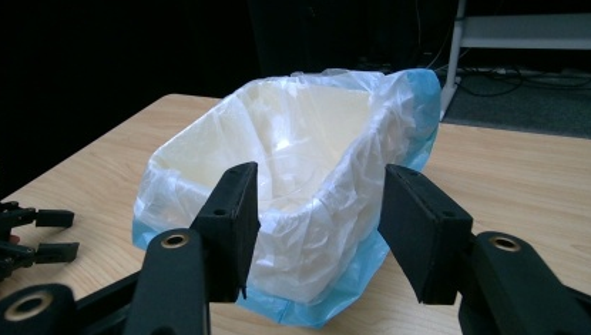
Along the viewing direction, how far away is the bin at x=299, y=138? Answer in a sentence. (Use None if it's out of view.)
It's about 0.315 m away.
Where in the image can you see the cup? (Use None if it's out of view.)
None
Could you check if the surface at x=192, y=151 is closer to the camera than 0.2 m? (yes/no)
No.
